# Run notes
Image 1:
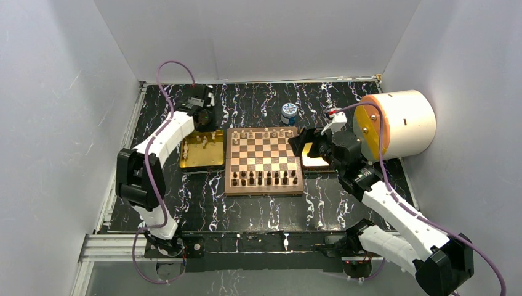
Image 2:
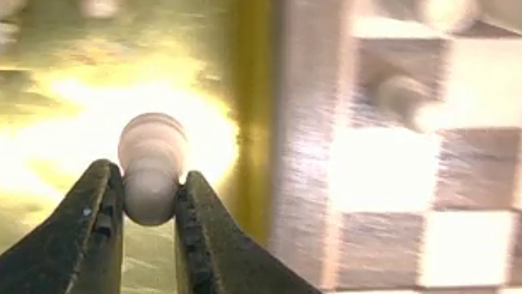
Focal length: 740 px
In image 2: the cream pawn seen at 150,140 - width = 13 millimetres
